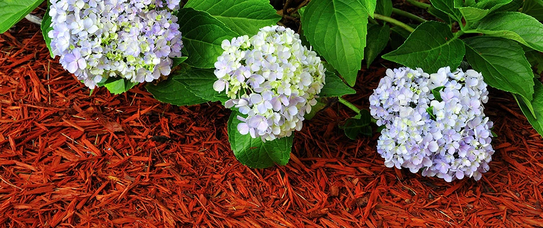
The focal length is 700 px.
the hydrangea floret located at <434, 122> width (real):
5.5 inches
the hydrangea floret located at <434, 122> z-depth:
32.7 inches
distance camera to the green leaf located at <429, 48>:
35.1 inches
